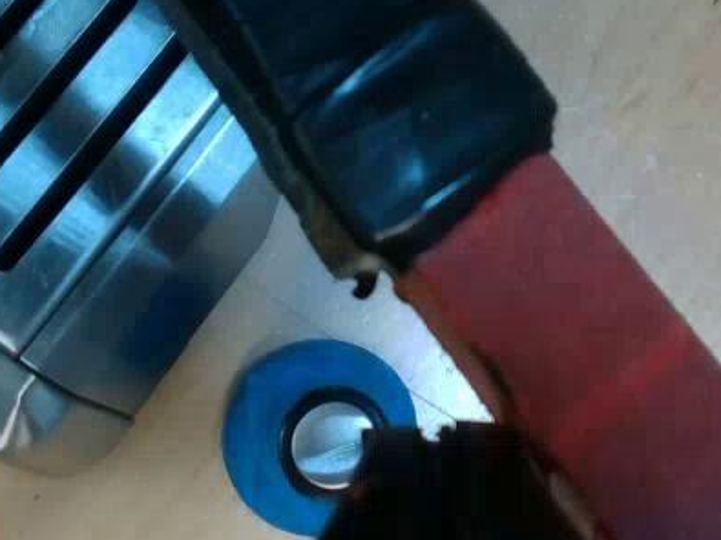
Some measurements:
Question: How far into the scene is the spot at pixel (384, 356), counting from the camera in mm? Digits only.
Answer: 299

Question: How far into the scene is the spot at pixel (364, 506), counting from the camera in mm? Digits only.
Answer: 95

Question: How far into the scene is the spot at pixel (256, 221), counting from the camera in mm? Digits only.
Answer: 273

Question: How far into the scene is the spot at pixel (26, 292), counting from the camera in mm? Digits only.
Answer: 235

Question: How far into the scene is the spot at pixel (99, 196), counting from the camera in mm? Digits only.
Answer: 239

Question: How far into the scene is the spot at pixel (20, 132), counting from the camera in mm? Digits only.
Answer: 239

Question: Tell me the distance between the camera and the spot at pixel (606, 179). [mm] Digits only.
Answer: 311

